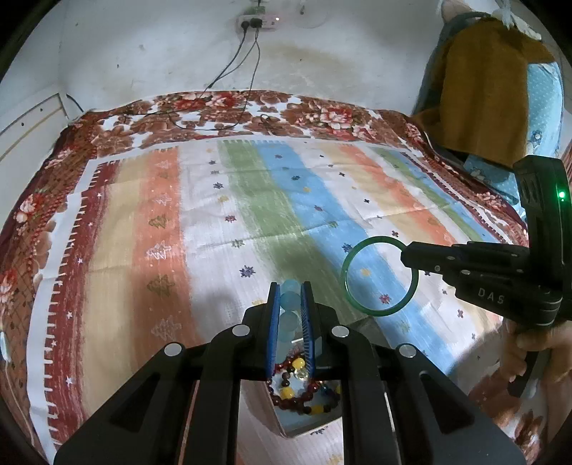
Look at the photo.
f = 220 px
Please verify whether the lens is less than 200 cm from the floral blanket located at <322, 118>. Reply YES or NO.
Answer: YES
I need to know which is nearer the camera, the spot at <293, 111> or the spot at <425, 212>.
Answer: the spot at <425, 212>
If you measured from the camera, would the spot at <359, 268> or the spot at <246, 137> be closer?
Answer: the spot at <359, 268>
